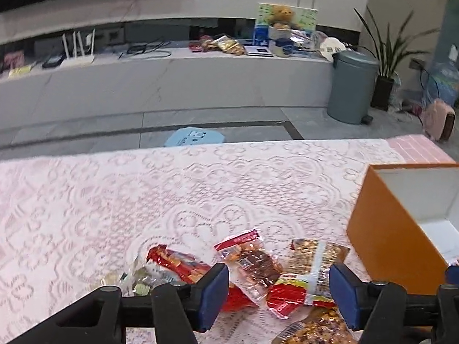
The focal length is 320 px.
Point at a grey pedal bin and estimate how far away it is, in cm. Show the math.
Location: (352, 86)
Opposite edges: (331, 83), (373, 91)
Apparent size = √((373 - 331)² + (91 - 83)²) = 43 px
Real size ≈ 24.2 cm
Depth = focal length × real size / apparent size = 320 × 24.2 / 43 = 180.1 cm
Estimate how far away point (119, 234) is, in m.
0.40
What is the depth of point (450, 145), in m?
1.79
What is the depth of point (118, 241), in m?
0.39
